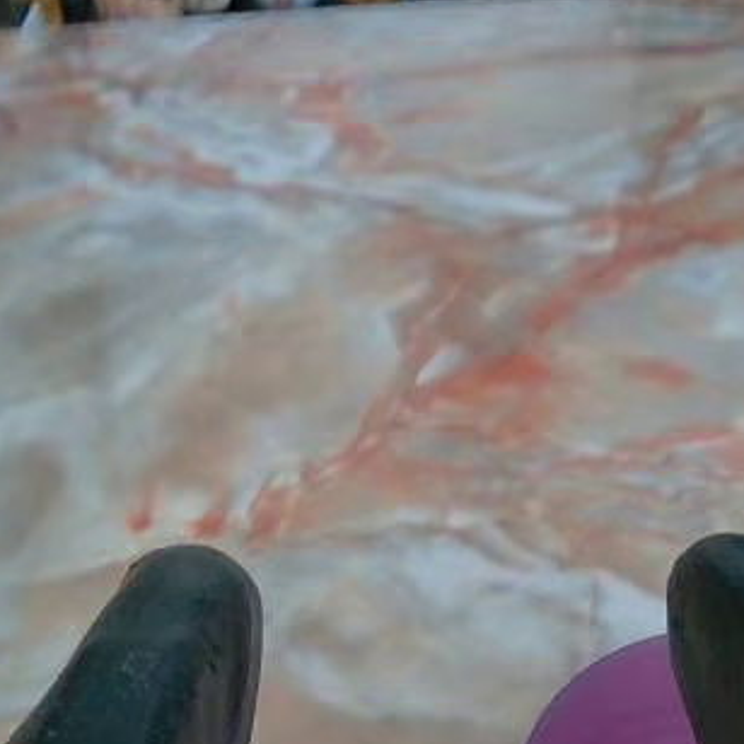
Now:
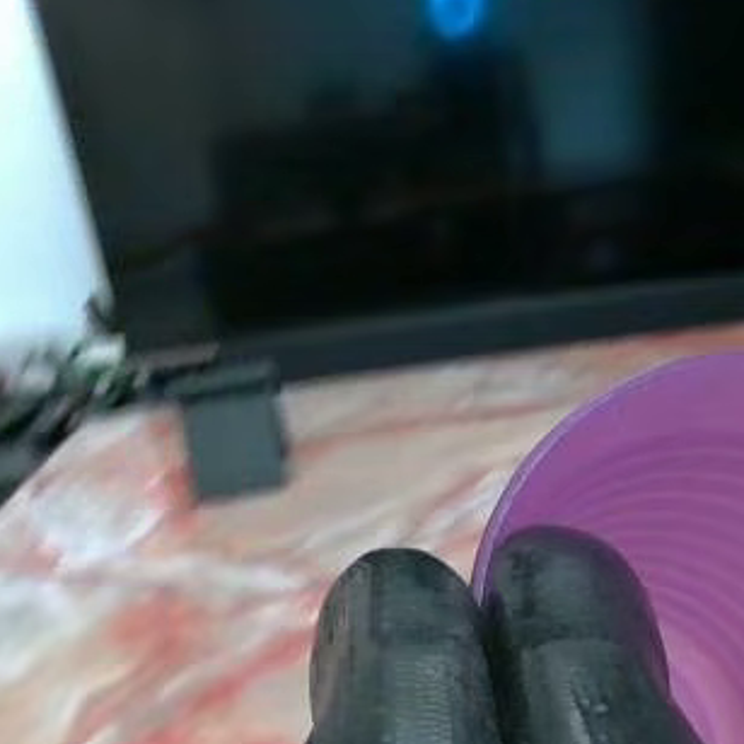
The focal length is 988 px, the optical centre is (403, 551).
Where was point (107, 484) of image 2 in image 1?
[229, 102]
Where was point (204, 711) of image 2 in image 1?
[550, 332]
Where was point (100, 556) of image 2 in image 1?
[284, 177]
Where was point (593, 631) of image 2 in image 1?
on the gripper
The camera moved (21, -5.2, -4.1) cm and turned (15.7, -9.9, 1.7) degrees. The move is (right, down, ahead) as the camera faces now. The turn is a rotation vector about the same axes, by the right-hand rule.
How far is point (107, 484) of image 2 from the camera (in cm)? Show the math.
Match in image 1: (229, 102)
Lens distortion: small
With the camera's turn undone = (229, 102) rotated by (-15.7, 9.9, -1.7) degrees = (401, 406)
Disparity in x = 401 − 107 = 294 px
Pixels from centre = 401 − 403 = -2 px
Depth = (focal length × move right − pixels from centre × move ahead) / disparity = (988 × 21 − (-2) × (-4.1)) / 294 = (20748 − 8.2) / 294 = 20739.8 / 294 = 70.5 cm
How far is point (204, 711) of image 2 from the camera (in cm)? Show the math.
Match in image 1: (550, 332)
Lens distortion: small
With the camera's turn undone = (550, 332) rotated by (-15.7, 9.9, -1.7) degrees = (723, 597)
Disparity in x = 723 − 204 = 519 px
Pixels from centre = 723 − 403 = 320 px
Depth = (focal length × move right − pixels from centre × move ahead) / disparity = (988 × 21 − 320 × (-4.1)) / 519 = (20748 − (-1312)) / 519 = 22060 / 519 = 42.5 cm
